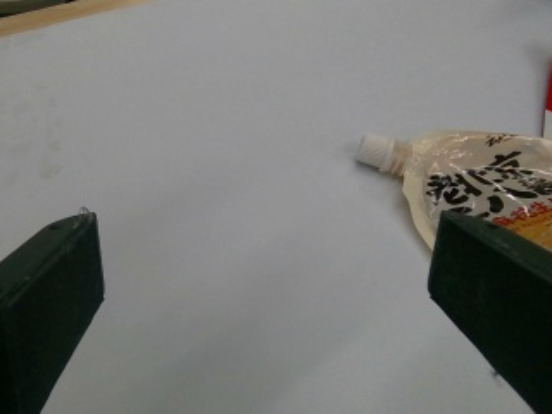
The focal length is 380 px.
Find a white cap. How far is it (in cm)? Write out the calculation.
Position in the image: (375, 154)
Opposite edges: (359, 146), (392, 157)
Size in pixels = √((392 − 359)² + (157 − 146)²) = 35 px
Real size ≈ 1.9 cm
Depth = focal length × real size ÷ size in pixels = 380 × 1.9 ÷ 35 = 20.6 cm
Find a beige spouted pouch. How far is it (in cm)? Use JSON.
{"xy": [508, 178], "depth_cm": 19.8}
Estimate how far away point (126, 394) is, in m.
0.14
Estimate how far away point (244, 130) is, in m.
0.24
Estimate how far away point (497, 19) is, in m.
0.34
